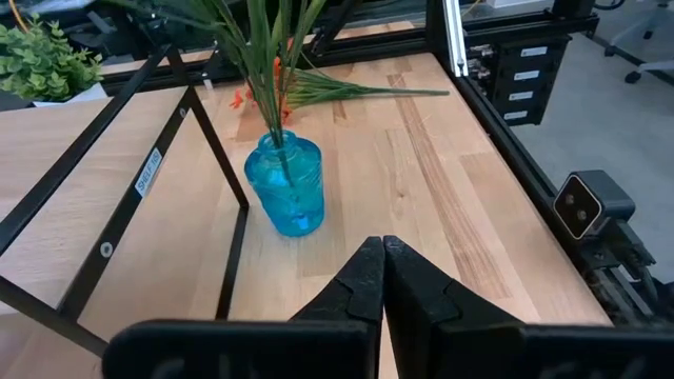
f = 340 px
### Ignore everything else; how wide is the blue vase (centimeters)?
Around 6.2 centimetres

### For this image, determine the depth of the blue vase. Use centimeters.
Around 29.5 centimetres

